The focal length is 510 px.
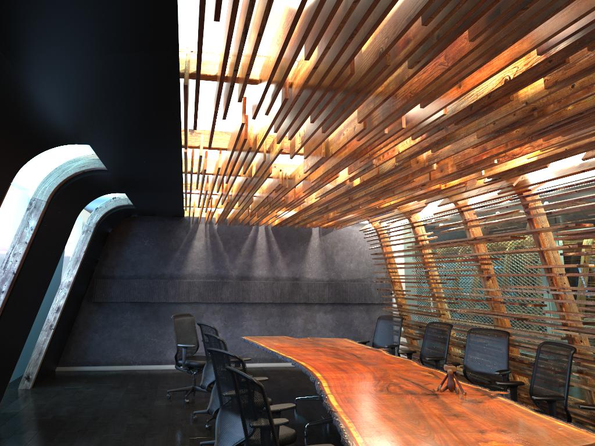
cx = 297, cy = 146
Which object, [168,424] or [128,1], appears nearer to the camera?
[128,1]

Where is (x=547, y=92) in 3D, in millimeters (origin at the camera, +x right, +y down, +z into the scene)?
(1506, -330, 3076)

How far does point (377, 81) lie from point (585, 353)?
4.23m

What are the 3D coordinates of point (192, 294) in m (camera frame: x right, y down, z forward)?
(-2.21, 3.12, 10.73)

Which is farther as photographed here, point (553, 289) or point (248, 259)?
point (248, 259)

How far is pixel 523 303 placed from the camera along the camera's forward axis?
19.6 feet

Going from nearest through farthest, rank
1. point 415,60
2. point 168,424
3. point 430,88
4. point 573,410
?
point 415,60, point 430,88, point 573,410, point 168,424

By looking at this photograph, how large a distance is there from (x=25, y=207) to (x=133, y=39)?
7623mm

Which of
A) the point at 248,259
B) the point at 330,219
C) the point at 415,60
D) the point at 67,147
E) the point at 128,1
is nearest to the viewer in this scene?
the point at 128,1

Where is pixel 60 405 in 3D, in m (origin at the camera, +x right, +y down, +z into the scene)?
(-3.39, 3.70, 7.30)

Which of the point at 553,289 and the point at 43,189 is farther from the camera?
the point at 43,189

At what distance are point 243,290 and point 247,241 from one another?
1.04m

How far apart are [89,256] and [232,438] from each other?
6.31 meters

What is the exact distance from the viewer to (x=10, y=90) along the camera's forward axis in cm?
345

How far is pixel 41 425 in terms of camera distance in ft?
20.6

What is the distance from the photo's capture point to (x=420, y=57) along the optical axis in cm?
259

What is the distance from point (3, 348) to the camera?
6153mm

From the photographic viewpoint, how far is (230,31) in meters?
2.35

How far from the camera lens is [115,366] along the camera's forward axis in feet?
33.2

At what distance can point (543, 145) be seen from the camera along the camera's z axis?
431 centimetres

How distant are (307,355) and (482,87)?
4.93 metres

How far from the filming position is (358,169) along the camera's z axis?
542 centimetres

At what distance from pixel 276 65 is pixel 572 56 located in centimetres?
161
